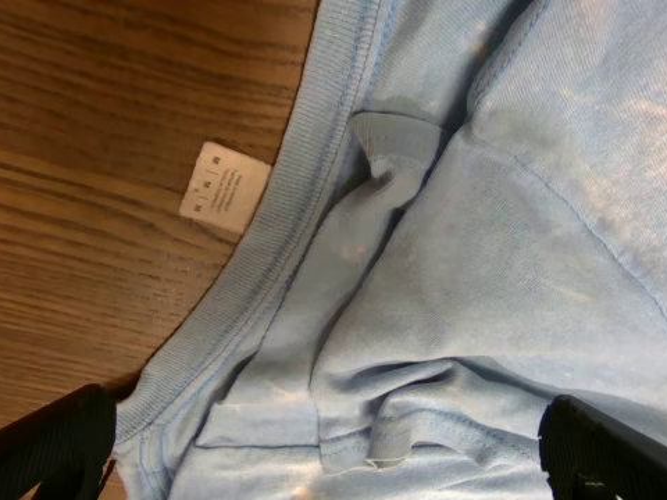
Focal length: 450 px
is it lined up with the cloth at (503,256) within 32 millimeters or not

No.

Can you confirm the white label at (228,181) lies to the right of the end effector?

No.

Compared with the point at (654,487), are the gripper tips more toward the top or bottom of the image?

Top.

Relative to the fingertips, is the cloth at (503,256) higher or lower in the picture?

Higher.

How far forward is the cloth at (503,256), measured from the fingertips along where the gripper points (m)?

0.058 meters.

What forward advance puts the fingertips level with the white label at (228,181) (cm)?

7.1 centimeters.

